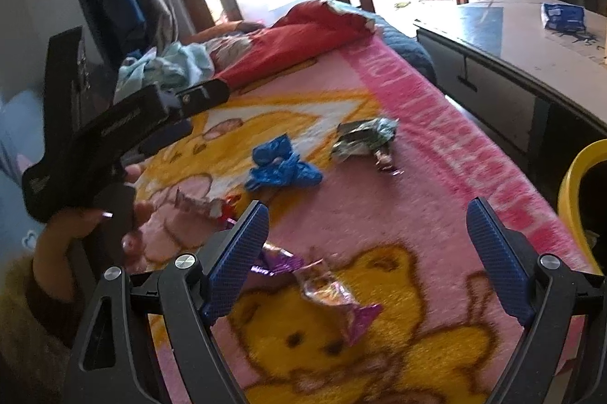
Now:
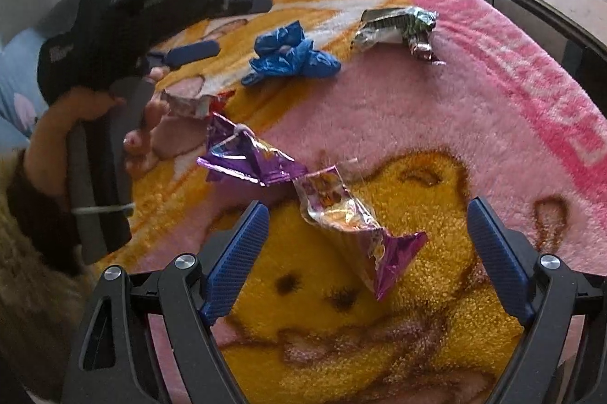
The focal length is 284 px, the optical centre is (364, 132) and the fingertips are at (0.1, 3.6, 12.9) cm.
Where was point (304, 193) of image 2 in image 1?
[302, 279]
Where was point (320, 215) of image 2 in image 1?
[313, 294]
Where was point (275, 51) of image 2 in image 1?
[270, 163]
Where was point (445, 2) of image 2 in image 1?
[408, 103]
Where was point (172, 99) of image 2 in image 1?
[187, 199]
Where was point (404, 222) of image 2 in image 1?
[372, 295]
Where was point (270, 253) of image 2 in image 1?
[281, 319]
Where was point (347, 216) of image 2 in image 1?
[331, 294]
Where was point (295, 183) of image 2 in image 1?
[294, 273]
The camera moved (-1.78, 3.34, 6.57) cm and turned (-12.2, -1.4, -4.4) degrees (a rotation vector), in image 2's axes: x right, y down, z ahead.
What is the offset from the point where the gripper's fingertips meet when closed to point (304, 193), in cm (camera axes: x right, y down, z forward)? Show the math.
Match in image 1: (302, 279)
Lens distortion: too large to triangulate
Depth by eye ≈ 15.2 cm
Right of the camera ≈ -3.3 cm
Down from the camera ≈ 3.4 cm
Offset = (right, down, depth) − fingertips = (-3.3, 3.4, 15.2) − (0.1, 3.6, 12.9) = (-3.4, -0.2, 2.3) cm
If I closed now, would that point be between the fingertips? no
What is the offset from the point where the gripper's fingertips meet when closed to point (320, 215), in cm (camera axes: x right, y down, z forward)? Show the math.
Match in image 1: (313, 294)
Lens distortion: too large to triangulate
Depth by eye ≈ 14.1 cm
Right of the camera ≈ -2.3 cm
Down from the camera ≈ 4.3 cm
Offset = (right, down, depth) − fingertips = (-2.3, 4.3, 14.1) − (0.1, 3.6, 12.9) = (-2.4, 0.7, 1.2) cm
If I closed now, would that point be between the fingertips? maybe
